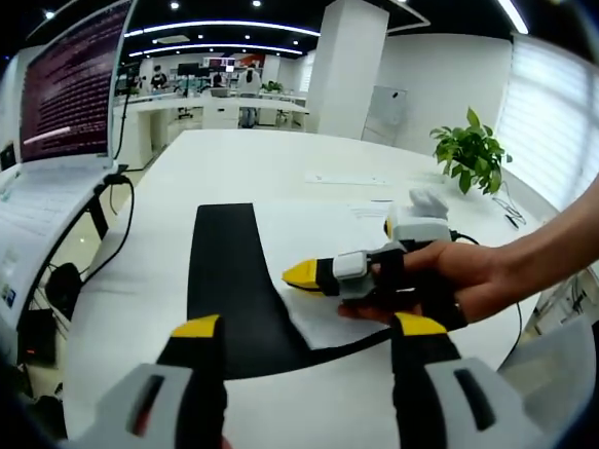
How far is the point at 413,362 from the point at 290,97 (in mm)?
5668

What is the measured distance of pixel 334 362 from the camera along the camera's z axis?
0.656ft

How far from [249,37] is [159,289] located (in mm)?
7546

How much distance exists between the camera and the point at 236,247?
0.326 metres

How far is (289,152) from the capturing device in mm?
746

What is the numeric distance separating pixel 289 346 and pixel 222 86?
4.594m

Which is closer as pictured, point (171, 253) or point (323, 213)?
point (171, 253)

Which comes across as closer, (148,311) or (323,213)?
(148,311)

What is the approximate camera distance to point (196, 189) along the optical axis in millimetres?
447

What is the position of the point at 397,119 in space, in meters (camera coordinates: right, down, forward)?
(1.477, -1.596, 2.782)

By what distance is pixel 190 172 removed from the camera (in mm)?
515

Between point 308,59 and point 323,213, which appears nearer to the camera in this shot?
point 323,213

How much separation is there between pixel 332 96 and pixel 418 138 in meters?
1.348

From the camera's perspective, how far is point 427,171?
0.952 m

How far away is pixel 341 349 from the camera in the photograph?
213 millimetres

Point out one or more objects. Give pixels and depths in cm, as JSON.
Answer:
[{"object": "folder", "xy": [224, 271], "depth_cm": 28.2}]

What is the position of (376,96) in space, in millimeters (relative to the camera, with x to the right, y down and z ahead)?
(1296, -2186, 3051)

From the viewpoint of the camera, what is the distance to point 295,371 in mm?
187
